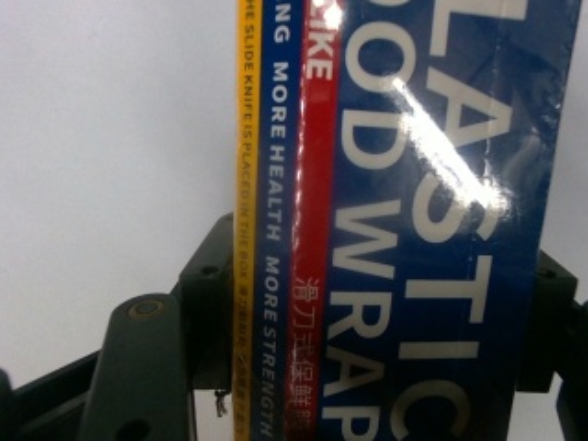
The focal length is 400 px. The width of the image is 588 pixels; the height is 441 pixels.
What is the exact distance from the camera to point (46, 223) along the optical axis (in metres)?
0.118

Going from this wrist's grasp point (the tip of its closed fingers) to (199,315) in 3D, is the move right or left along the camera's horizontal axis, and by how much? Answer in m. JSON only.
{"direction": "left", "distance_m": 0.033}

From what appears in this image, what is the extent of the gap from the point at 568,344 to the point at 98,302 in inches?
4.80

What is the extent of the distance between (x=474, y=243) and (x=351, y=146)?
0.083ft

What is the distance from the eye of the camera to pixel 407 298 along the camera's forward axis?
0.213ft

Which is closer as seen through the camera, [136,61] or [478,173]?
[478,173]

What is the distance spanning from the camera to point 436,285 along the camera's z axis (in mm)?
64

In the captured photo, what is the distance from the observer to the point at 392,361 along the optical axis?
0.067m

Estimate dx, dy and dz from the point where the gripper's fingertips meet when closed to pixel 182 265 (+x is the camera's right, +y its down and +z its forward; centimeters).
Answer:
(-4.8, 0.5, 0.8)

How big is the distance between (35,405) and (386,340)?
2.24 inches

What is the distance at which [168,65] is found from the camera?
0.109 m

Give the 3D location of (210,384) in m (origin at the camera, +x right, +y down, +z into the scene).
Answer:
(-0.017, 0.033, 0.081)

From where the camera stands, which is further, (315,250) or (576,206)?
(576,206)

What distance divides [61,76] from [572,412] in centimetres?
14.0

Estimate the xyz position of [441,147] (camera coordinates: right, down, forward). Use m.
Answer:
(0.023, -0.011, 0.060)

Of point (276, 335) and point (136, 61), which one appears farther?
point (136, 61)

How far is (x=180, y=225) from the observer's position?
118 mm

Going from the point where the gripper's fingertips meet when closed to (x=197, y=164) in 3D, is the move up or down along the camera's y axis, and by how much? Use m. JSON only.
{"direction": "up", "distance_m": 0.024}

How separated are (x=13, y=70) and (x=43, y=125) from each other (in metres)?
0.015

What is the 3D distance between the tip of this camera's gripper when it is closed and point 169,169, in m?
0.055

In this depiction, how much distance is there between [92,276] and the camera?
122mm

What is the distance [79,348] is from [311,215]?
10.2cm

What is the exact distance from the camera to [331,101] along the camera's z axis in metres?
0.059

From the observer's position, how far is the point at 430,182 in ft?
0.201

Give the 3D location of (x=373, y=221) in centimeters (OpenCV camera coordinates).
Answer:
(1.3, 0.0, 6.3)
